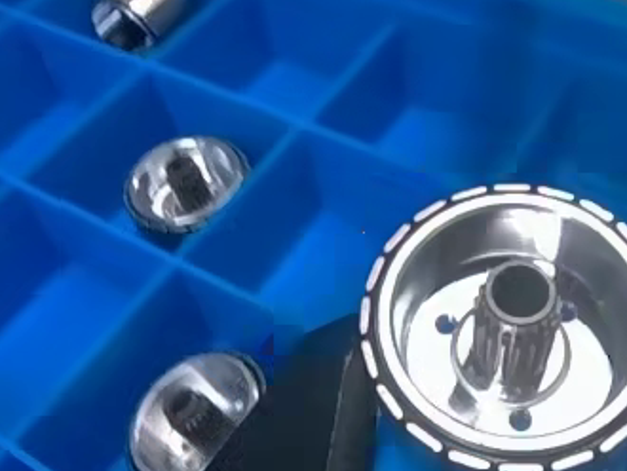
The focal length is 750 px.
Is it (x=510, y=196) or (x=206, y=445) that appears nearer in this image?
(x=510, y=196)

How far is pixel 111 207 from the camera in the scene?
0.779ft

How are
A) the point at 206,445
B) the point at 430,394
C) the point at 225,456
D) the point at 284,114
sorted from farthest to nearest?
the point at 284,114
the point at 206,445
the point at 430,394
the point at 225,456

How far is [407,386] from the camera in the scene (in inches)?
3.54

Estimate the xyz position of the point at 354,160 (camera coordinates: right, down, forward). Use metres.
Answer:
(0.011, -0.020, 0.201)

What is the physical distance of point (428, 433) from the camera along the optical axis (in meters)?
0.086

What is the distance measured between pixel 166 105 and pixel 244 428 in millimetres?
175

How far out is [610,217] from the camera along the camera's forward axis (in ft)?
0.312

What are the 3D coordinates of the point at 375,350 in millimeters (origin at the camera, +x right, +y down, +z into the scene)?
(8, 15, 93)

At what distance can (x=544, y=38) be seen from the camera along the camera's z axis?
0.655 feet

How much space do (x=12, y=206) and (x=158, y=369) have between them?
62 mm

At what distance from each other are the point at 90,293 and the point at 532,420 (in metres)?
0.159

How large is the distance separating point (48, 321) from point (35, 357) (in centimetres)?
1.1

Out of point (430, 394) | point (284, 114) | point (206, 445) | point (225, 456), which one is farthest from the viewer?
point (284, 114)

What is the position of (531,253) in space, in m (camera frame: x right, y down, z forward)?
(0.031, 0.003, 0.104)

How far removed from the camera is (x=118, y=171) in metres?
0.237

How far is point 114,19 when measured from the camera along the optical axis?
26.6cm

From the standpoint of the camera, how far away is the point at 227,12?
0.814 feet

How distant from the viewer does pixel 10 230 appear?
214 millimetres

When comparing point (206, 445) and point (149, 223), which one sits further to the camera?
point (149, 223)

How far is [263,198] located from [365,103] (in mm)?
47

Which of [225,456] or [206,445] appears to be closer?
[225,456]
